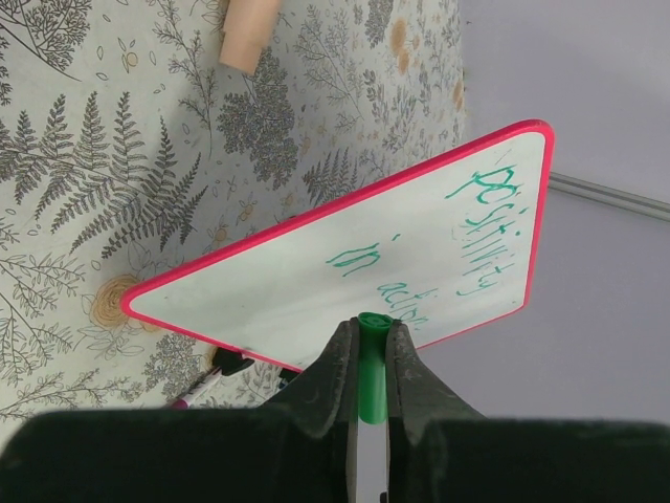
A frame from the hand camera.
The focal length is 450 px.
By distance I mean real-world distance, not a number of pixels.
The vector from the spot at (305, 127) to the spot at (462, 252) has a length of 19.5 cm.
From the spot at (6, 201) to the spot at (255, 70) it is 19.6 cm.
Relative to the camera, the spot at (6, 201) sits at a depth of 24.5 cm.
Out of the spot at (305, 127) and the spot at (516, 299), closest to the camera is the spot at (305, 127).
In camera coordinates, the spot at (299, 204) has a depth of 48.3 cm.
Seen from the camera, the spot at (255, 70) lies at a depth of 36.2 cm.
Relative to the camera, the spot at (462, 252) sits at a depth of 37.3 cm.
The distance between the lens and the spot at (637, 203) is 86.1 cm.
